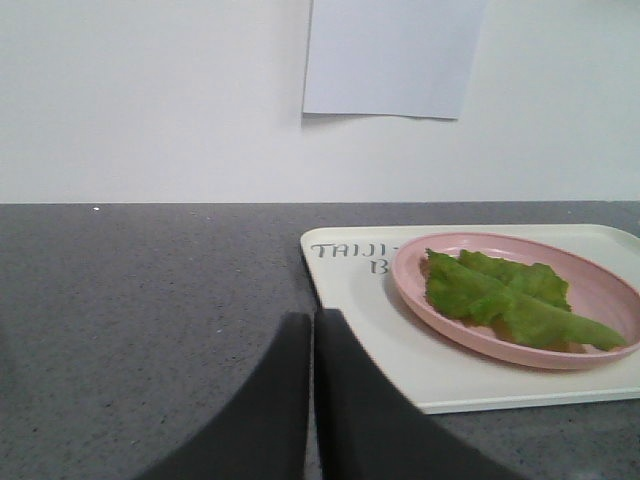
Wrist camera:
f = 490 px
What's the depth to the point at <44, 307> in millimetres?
around 386 mm
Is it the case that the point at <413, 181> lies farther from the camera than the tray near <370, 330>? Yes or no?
yes
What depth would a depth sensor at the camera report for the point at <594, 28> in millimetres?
around 625 mm
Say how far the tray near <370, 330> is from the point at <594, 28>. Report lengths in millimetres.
around 515 mm
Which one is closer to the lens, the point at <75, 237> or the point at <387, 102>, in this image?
the point at <75, 237>
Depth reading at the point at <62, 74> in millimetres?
around 554 mm
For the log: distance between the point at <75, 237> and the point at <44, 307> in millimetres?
around 134 mm
